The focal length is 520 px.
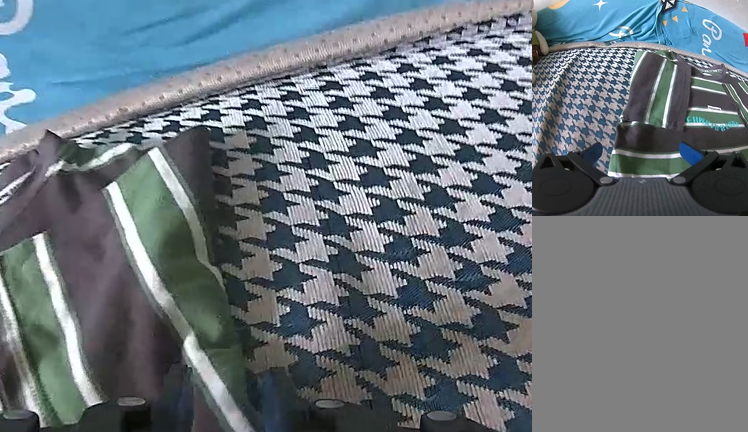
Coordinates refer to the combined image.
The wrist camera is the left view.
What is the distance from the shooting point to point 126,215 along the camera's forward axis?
23.3cm

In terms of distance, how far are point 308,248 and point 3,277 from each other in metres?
0.149

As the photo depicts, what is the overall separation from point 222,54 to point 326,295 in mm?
197

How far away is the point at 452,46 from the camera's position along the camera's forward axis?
1.001 ft

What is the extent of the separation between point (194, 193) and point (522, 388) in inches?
6.13

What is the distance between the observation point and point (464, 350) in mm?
171

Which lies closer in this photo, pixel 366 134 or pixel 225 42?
pixel 366 134

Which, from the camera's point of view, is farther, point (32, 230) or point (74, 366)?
point (32, 230)

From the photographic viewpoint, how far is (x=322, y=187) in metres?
0.238

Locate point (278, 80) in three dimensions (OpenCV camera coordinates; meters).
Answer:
(0.008, -0.086, 0.322)

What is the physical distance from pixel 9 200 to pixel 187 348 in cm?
15.4

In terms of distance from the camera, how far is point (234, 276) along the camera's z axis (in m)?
0.215

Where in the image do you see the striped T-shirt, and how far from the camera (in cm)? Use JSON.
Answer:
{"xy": [53, 323], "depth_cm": 21.0}

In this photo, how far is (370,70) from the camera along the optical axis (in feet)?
0.991

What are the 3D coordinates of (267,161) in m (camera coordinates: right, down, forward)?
(0.001, -0.027, 0.258)

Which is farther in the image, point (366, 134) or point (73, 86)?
point (73, 86)

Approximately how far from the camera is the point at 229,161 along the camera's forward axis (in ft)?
0.868

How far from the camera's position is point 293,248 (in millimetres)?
217
